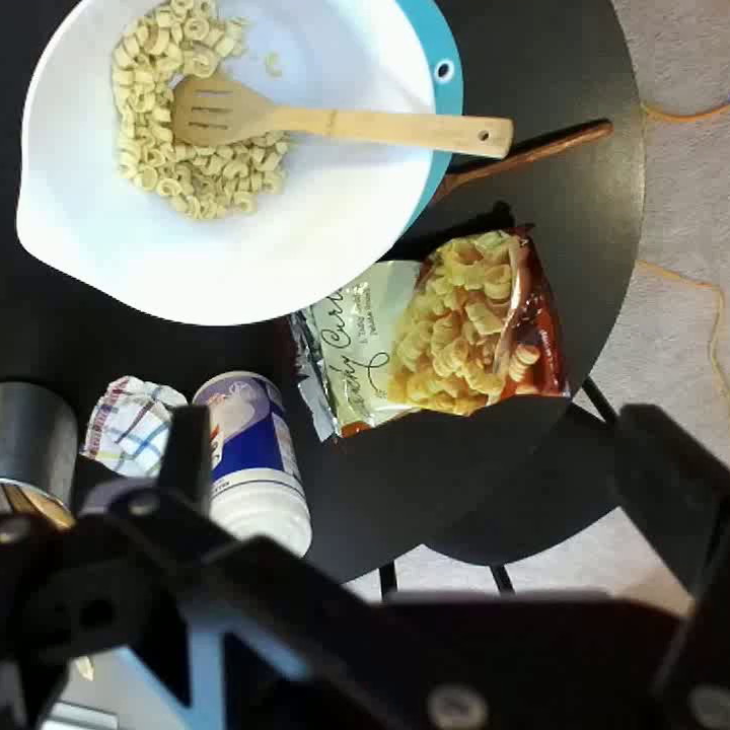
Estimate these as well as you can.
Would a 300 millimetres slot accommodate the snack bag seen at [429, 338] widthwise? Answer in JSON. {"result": true}
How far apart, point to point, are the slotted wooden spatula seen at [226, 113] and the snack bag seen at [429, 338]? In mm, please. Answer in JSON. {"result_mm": 316}
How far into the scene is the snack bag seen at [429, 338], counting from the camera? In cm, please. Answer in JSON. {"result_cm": 78.1}
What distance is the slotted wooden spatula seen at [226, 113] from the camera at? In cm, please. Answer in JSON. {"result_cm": 61.9}
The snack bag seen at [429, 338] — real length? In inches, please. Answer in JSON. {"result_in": 10.9}
